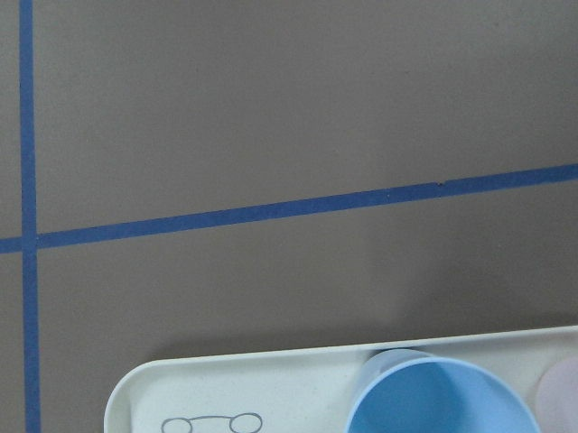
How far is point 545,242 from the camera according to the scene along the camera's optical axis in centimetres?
25.0

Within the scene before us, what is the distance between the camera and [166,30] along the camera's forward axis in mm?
291

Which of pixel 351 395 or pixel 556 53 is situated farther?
pixel 556 53

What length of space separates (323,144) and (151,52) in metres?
0.14

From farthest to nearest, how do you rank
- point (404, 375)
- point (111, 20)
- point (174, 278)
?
point (111, 20) → point (174, 278) → point (404, 375)

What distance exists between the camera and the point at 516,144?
0.26m

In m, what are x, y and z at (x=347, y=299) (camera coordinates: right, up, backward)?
(0.035, -0.049, -0.254)

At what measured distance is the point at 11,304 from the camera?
27.0cm

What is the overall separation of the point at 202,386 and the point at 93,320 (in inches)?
3.20

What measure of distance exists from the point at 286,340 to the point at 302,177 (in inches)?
4.00

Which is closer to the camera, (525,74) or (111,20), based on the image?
(525,74)

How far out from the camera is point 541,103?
26.3 cm

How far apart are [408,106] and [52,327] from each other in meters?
0.27

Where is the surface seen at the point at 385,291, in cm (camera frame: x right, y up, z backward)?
(5.8, -4.4, -25.3)

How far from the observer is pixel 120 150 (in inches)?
11.04

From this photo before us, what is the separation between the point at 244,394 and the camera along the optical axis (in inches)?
9.78

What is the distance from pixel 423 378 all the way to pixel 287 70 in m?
0.21

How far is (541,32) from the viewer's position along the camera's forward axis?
0.887 feet

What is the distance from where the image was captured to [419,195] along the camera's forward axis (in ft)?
0.85

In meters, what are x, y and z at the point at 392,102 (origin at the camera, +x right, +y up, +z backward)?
(0.066, 0.075, -0.271)

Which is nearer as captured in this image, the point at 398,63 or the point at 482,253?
the point at 482,253

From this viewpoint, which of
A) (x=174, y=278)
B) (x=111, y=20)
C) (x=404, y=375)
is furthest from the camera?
(x=111, y=20)
